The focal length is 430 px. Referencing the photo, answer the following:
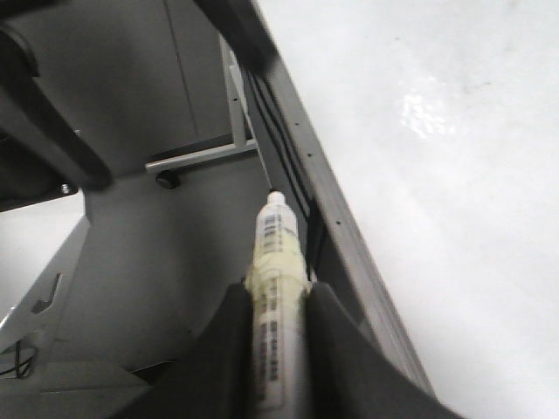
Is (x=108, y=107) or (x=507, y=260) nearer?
(x=507, y=260)

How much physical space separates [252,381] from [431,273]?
0.628 feet

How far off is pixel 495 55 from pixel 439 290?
0.140 meters

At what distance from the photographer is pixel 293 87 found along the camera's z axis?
359mm

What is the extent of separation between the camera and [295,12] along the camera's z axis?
0.382m

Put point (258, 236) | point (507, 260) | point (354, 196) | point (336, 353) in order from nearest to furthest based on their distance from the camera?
point (336, 353), point (258, 236), point (507, 260), point (354, 196)

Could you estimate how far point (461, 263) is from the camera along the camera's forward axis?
24.4cm

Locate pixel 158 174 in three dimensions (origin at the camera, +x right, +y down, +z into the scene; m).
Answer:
(-0.403, -0.085, 1.388)

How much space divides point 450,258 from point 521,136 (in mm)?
77

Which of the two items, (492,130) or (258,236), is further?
(492,130)

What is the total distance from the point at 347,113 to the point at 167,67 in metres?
0.874

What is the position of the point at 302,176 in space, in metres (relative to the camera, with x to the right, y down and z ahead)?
(0.016, -0.019, 0.345)

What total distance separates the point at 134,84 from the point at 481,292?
1.061m

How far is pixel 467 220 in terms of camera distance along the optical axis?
9.64 inches

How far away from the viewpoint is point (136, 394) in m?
0.670

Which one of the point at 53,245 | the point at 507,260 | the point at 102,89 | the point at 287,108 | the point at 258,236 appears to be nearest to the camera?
the point at 258,236

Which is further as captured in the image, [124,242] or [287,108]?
[124,242]

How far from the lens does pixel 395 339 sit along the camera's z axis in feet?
0.820

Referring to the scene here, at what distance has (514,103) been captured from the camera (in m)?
0.238

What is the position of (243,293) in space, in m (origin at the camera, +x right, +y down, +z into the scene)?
(-0.010, 0.023, 0.105)

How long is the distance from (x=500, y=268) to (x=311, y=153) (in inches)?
6.10

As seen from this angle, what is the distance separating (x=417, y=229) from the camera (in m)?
0.265

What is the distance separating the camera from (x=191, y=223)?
1.300 meters
